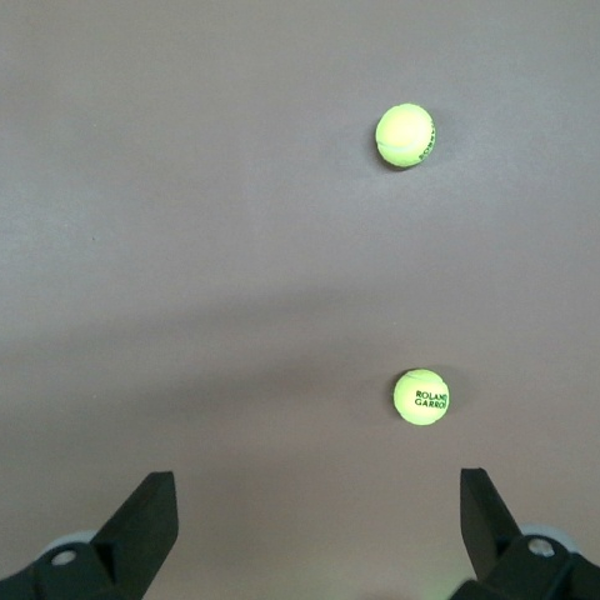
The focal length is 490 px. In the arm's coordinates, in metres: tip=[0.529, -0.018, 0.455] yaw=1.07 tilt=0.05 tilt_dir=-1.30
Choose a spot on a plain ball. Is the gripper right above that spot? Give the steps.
Plain ball: at (405, 134)
Where the gripper would land: (352, 293)
Offset right in the picture ≈ 0.061 m
Offset up in the picture ≈ 0.183 m
Picture right, in the arm's axes = (cos(yaw), sin(yaw)) = (cos(1.07), sin(1.07)) = (0.480, 0.877)
Picture up, in the arm's axes = (-sin(yaw), cos(yaw)) = (-0.877, 0.480)
Move = offset right · picture right + offset up · picture up = 0.061 · (0.480, 0.877) + 0.183 · (-0.877, 0.480) = (-0.131, 0.141) m
New position = tip + move = (0.529, -0.018) + (-0.131, 0.141) = (0.398, 0.123) m
Distance to move = √((-0.131)² + 0.141²) = 0.192 m
Lined up (within 0.02 m)? 0.192 ≥ 0.02, so no
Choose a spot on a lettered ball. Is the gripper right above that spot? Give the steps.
Lettered ball: at (420, 396)
Where the gripper would land: (352, 293)
Offset right in the picture ≈ 0.082 m
Offset up in the picture ≈ -0.118 m
Picture right, in the arm's axes = (cos(yaw), sin(yaw)) = (cos(1.07), sin(1.07)) = (0.480, 0.877)
Picture up, in the arm's axes = (-sin(yaw), cos(yaw)) = (-0.877, 0.480)
Move = offset right · picture right + offset up · picture up = 0.082 · (0.480, 0.877) + (-0.118) · (-0.877, 0.480) = (0.143, 0.015) m
New position = tip + move = (0.529, -0.018) + (0.143, 0.015) = (0.672, -0.003) m
Distance to move = √(0.143² + 0.015²) = 0.144 m
Lined up (within 0.02 m)? 0.144 ≥ 0.02, so no
